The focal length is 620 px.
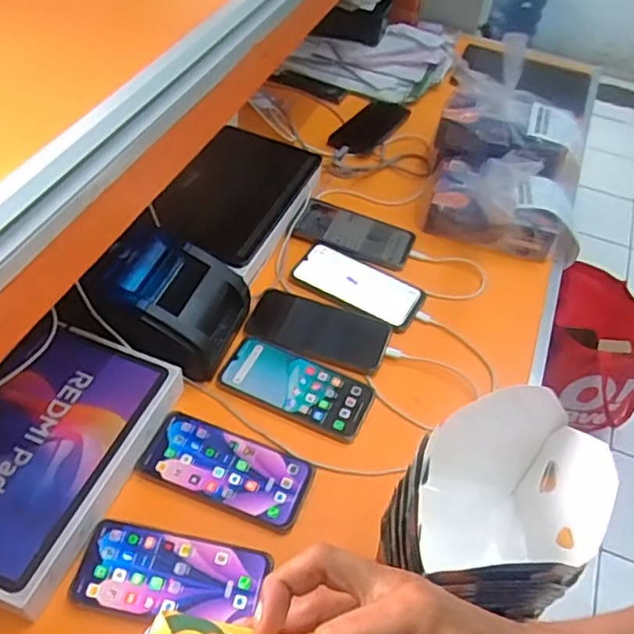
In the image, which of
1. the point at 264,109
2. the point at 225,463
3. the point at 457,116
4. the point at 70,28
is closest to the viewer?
the point at 225,463

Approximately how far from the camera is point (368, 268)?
0.85 meters

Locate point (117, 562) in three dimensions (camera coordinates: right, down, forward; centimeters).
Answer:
(-18.3, 22.5, 56.6)

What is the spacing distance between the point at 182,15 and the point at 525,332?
89.2 centimetres

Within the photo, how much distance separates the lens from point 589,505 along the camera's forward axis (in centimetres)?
40.4

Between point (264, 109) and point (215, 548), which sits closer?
point (215, 548)

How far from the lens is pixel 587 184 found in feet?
8.83

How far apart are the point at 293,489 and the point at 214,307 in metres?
0.23

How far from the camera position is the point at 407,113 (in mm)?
1102

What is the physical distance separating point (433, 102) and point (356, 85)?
14.7cm

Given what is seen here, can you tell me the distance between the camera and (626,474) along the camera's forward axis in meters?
1.80

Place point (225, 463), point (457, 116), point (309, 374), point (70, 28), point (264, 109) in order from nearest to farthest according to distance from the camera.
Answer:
1. point (225, 463)
2. point (309, 374)
3. point (457, 116)
4. point (264, 109)
5. point (70, 28)

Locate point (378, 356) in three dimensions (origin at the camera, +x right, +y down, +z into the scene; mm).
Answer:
(74, 48, 756)

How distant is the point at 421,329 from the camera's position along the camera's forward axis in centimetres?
78.5

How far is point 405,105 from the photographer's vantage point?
1.16m

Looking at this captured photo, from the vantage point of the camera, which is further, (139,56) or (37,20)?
(139,56)

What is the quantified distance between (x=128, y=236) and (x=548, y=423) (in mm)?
479

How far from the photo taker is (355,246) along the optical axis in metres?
0.87

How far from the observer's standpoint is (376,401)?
71.5 cm

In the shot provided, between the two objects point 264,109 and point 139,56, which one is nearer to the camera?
point 264,109

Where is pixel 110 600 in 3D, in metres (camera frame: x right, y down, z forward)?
(-0.182, 0.250, 0.543)

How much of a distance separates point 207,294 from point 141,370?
0.377 feet

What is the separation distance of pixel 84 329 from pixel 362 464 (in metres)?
0.34
